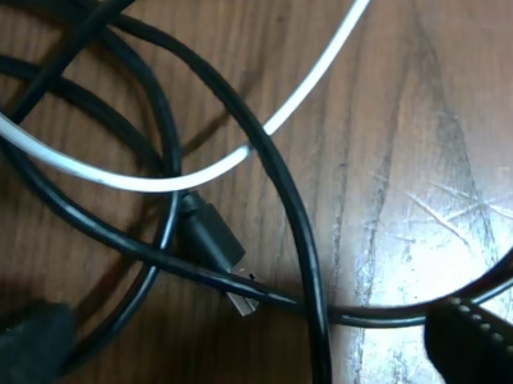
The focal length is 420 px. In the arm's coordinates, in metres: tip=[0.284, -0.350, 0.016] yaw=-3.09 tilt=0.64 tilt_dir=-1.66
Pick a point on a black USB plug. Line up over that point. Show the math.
Black USB plug: pixel (211, 244)
Going straight down, the gripper lands at: (240, 310)
Error right in the image: about -0.009 m
Error up in the image: about 0.017 m
Image right, in the arm's axes = (cos(yaw), sin(yaw)) = (cos(-3.09), sin(-3.09)) = (-0.999, -0.052)
Image up, in the arm's axes = (-sin(yaw), cos(yaw)) = (0.052, -0.999)
Move = error right * image right + error up * image up = -0.009 * (-0.999, -0.052) + 0.017 * (0.052, -0.999) = (0.010, -0.017) m
Goal = tip + move = (0.284, -0.350) + (0.010, -0.017) = (0.294, -0.367) m
Length of the move = sqrt(0.010^2 + (-0.017)^2) = 0.01972 m
Lined up before moving (within 0.02 m)? 0.01972 < 0.02, so yes
